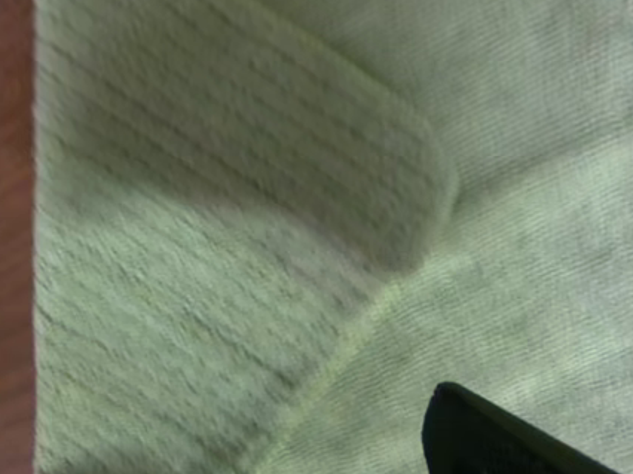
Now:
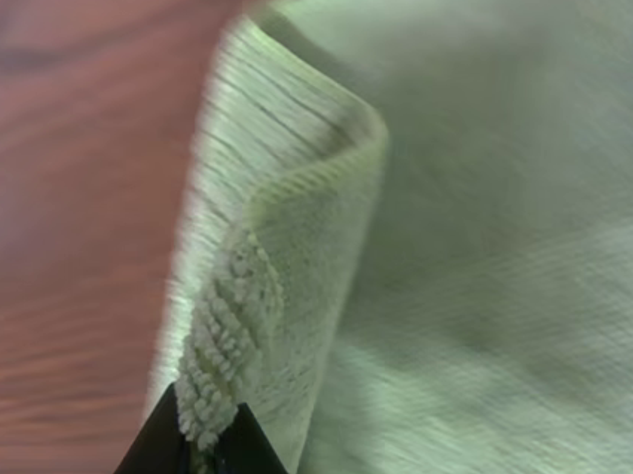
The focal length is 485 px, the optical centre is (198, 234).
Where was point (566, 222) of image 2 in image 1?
[321, 22]
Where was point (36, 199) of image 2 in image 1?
out of view
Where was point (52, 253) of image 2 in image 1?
out of view
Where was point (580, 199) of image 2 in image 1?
[326, 3]
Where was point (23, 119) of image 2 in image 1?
out of view
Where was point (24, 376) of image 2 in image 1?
out of view
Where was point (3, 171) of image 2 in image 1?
out of view
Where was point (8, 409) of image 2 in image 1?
out of view
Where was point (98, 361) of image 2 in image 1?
out of view
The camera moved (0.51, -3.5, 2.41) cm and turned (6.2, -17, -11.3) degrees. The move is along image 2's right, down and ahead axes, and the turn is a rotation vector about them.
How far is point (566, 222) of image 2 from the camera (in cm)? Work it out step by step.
In image 1: (321, 22)
Lens distortion: small
With the camera's turn undone = (321, 22) rotated by (-6.2, 17, 11.3) degrees = (523, 102)
Disparity in y = 102 - 222 = -120 px
Pixels from centre = 102 - 234 = -132 px
Depth = (focal length * move down - pixels from centre * move ahead) / disparity = (485 * (-3.5) - (-132) * 2.41) / (-120) = (-1697.5 - (-318.12)) / (-120) = -1379.38 / (-120) = 11.5 cm
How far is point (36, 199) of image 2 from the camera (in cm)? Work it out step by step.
In image 1: out of view, so can't triangulate
Depth by eye: about 19.2 cm
